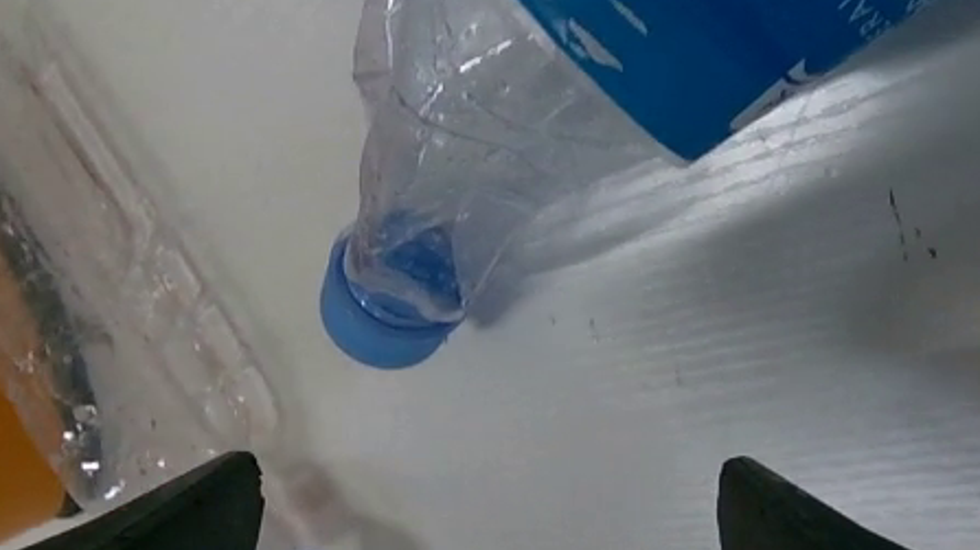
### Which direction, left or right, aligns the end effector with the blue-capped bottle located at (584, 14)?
right

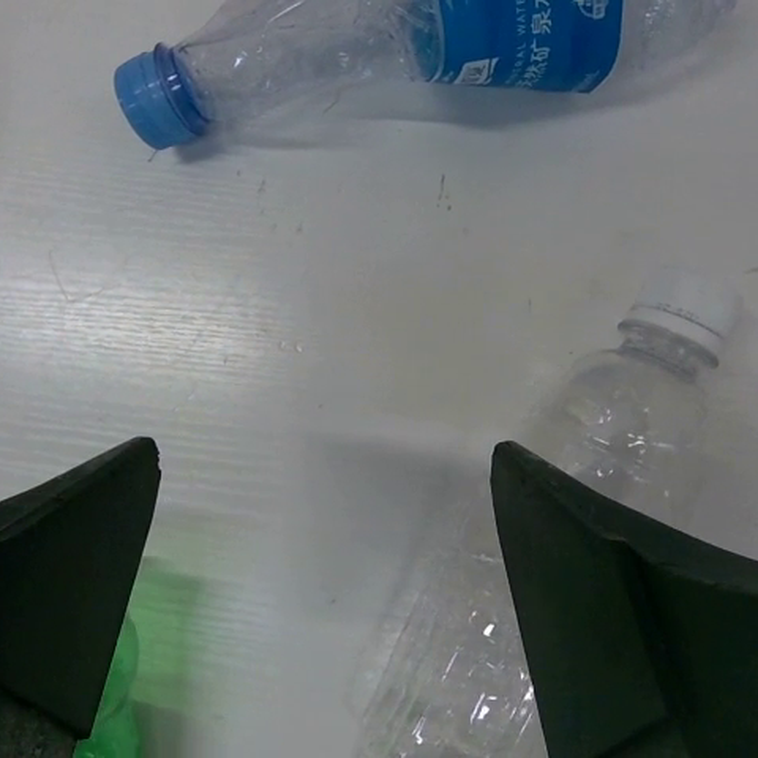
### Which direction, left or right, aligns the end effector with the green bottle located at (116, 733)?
left

